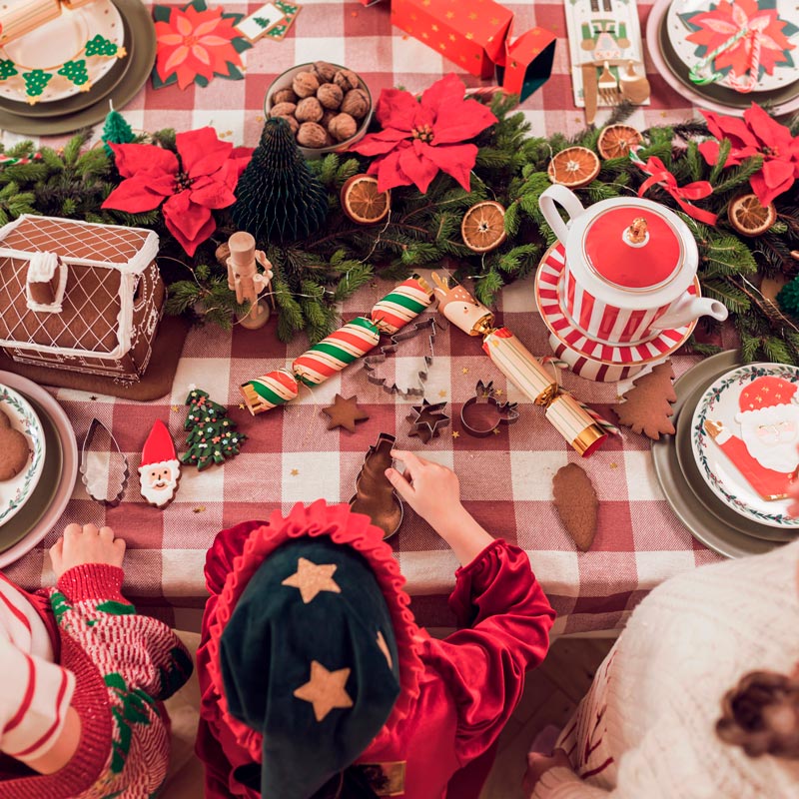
> Before the grasp: does the teapot saucer fit within a 0.44 meters grip aperture? Answer yes or no.
Yes.
> Longest side of the santa cookie at 159,466 — how long?
0.11 meters.
> What width must the gripper clear to close on the santa cookie at 159,466?
0.05 meters.
